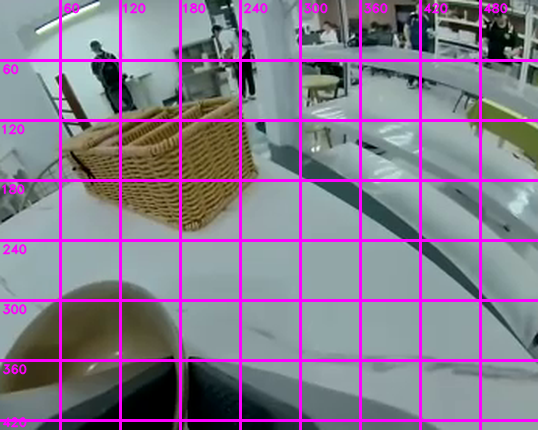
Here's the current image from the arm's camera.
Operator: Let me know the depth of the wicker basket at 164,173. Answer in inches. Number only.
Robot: 7.1
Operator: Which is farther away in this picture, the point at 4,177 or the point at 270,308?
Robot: point at 4,177
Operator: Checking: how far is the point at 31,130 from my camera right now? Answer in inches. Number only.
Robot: 59.5
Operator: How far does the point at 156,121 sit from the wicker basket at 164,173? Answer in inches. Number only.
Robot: 5.8
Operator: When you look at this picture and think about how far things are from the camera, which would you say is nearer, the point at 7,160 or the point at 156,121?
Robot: point at 156,121
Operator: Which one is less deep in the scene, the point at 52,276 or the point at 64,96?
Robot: point at 52,276
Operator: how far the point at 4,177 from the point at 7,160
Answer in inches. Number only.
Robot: 7.9
